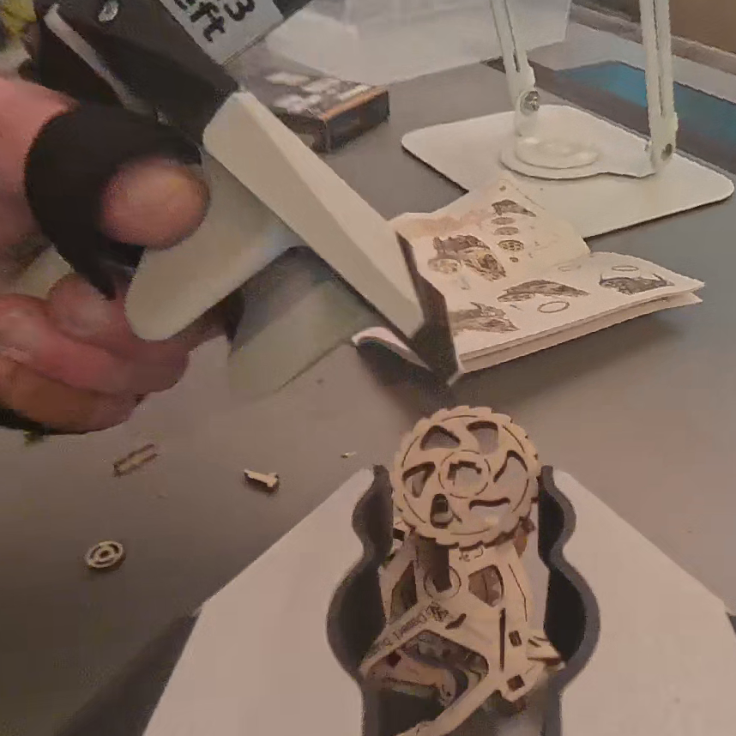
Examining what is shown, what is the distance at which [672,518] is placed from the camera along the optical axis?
0.828ft

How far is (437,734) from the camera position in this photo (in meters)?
0.16

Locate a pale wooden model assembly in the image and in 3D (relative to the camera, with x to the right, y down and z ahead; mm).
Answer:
[457, 618], at (23, 63, 161)

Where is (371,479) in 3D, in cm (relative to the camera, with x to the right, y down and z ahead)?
(0.1, 2.2, 12.5)

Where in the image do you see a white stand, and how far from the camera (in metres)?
(569, 164), 0.535 metres

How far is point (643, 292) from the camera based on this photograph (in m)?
0.35

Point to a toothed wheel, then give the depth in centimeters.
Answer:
(463, 479), 14.7 centimeters

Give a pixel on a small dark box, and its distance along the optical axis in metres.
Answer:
(328, 110), 0.612 metres

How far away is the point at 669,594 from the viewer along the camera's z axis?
0.284ft

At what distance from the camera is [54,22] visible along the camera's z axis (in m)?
0.23

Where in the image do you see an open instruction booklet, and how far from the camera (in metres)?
[551, 280], 0.385 metres

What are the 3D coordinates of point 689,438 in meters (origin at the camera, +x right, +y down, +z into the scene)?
(0.144, 0.033, 0.290)

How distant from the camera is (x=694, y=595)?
8.7cm

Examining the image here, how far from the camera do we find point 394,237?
169 mm

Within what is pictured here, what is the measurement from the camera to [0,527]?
28.9 cm
